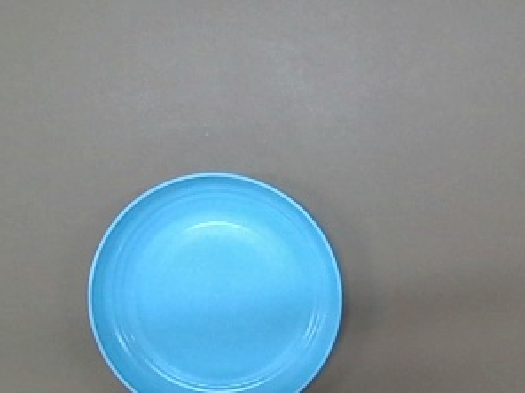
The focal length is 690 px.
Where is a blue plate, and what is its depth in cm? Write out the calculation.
Position in the image: (213, 275)
Opposite edges: (89, 298), (341, 298)
Size in the image = 341 − 89 = 252 px
Real size ≈ 19.6 cm
Depth = focal length × real size / size in the image = 690 × 19.6 / 252 = 53.7 cm
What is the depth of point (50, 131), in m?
0.545
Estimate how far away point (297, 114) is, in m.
0.545
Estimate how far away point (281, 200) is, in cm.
53.3
